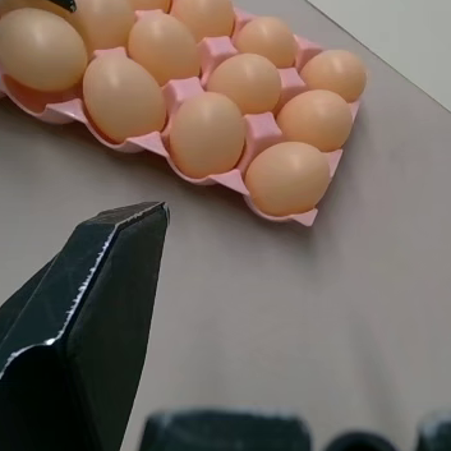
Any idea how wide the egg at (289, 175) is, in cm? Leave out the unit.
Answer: 4.3
